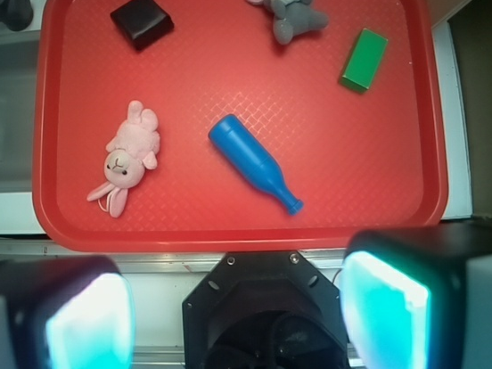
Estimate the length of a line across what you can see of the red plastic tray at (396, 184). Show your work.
Actual span ≈ 41.8 cm
Opposite edges: (35, 108), (439, 99)
Span in pixels = √((439 - 35)² + (108 - 99)²) = 404 px
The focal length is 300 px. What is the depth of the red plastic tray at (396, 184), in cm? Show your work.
Distance from the camera = focal length × actual span / span in pixels = 300 × 41.8 / 404 = 31.0 cm
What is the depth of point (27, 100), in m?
0.305
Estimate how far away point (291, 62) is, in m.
0.311
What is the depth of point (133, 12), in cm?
29.5
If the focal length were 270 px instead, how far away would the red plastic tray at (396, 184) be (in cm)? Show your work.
Distance from the camera = focal length × actual span / span in pixels = 270 × 41.8 / 404 = 27.9 cm
